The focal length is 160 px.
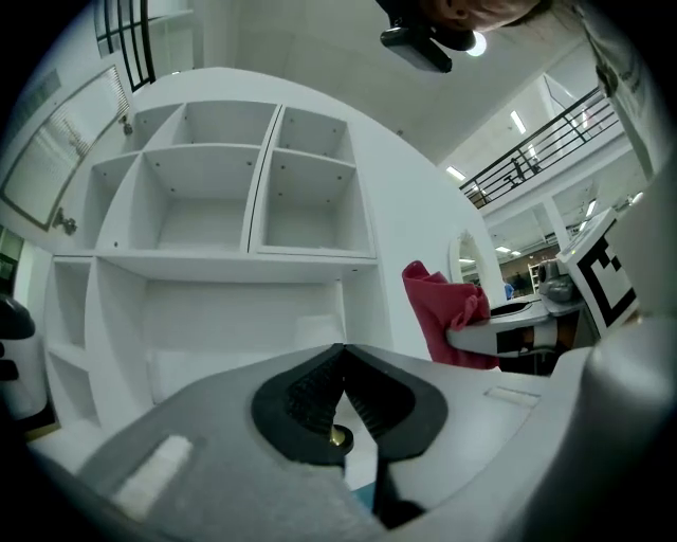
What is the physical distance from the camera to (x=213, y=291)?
16.23 inches

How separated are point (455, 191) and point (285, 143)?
1581 millimetres

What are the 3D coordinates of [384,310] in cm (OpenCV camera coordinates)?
(10.3, 9.5, 35.0)

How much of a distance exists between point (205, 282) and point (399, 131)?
5060 mm

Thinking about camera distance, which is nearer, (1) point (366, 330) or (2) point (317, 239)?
(1) point (366, 330)

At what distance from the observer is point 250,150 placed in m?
0.341

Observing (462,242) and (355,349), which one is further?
(462,242)

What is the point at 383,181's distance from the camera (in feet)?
2.760

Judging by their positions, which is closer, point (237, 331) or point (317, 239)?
point (237, 331)

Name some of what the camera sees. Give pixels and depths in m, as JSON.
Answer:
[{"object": "cloth", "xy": [444, 313], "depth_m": 0.142}]

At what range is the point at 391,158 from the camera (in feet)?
3.194

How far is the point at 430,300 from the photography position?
0.500 ft

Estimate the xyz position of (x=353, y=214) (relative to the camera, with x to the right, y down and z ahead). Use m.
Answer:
(0.044, -0.166, 0.466)

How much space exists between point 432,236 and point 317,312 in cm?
80.0

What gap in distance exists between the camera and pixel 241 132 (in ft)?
1.613

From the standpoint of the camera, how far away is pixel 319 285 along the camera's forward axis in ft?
1.794

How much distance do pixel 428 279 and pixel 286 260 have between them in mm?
239

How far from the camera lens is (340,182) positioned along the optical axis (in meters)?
0.502
